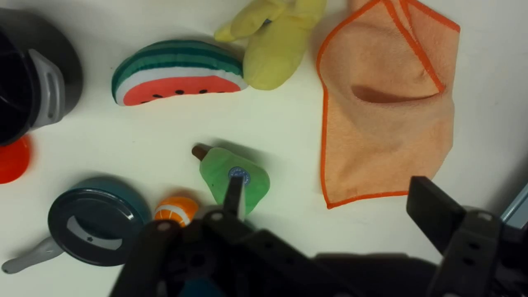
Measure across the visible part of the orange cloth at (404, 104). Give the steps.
Real span: about 12.9 cm
Edge pixels: (323, 104), (453, 104)
Span in pixels = 453 - 323 = 130 px
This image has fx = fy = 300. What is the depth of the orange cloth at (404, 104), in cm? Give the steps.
Depth = focal length * real span / span in pixels = 300 * 12.9 / 130 = 29.8 cm
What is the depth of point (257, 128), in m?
0.344
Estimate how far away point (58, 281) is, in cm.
42.3
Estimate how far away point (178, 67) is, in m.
0.269
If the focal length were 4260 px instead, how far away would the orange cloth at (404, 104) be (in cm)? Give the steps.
Depth = focal length * real span / span in pixels = 4260 * 12.9 / 130 = 422.7 cm
